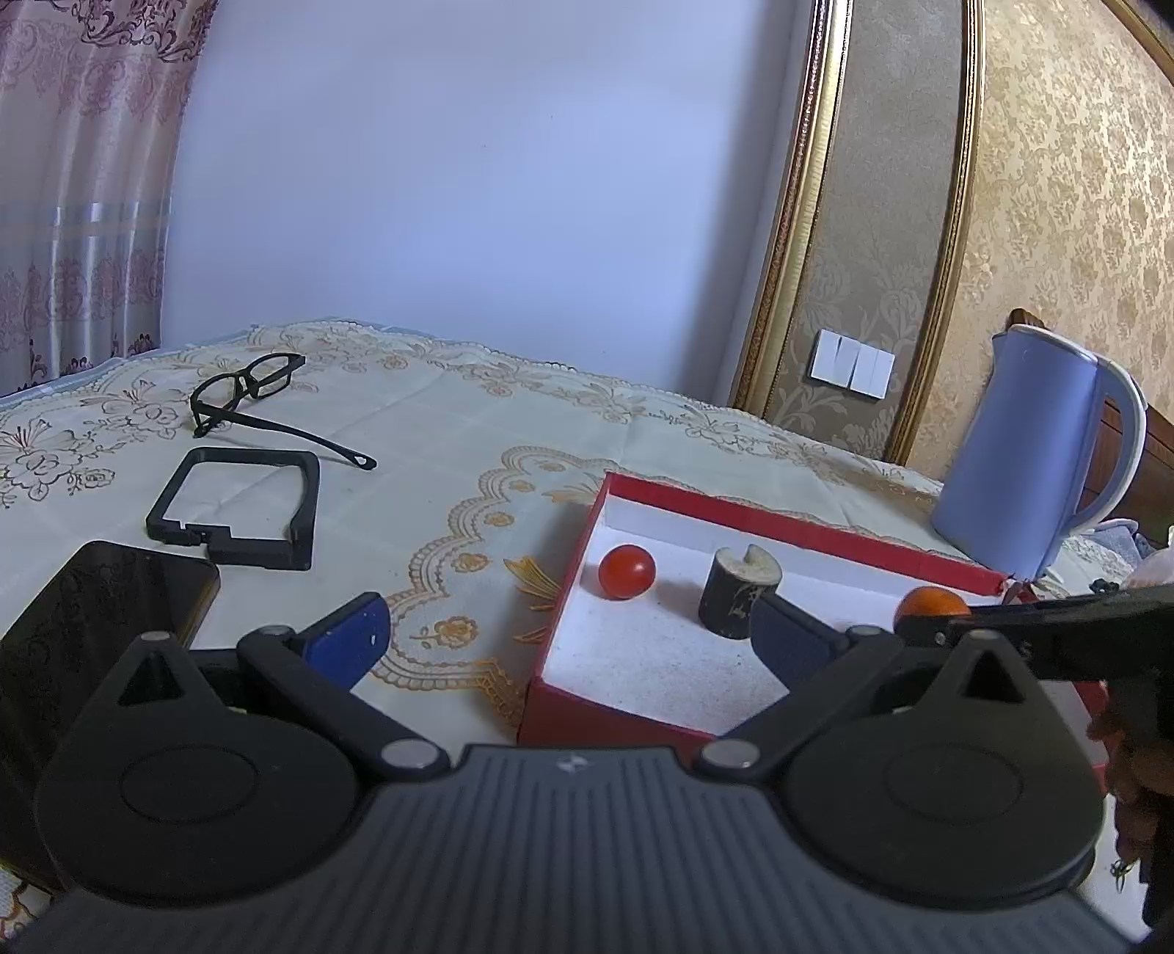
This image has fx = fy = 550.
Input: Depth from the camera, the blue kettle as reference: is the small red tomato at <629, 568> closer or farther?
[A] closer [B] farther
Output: A
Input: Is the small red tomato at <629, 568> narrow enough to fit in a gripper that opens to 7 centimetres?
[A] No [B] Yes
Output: B
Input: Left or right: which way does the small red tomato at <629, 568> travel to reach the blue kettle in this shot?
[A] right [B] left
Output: A
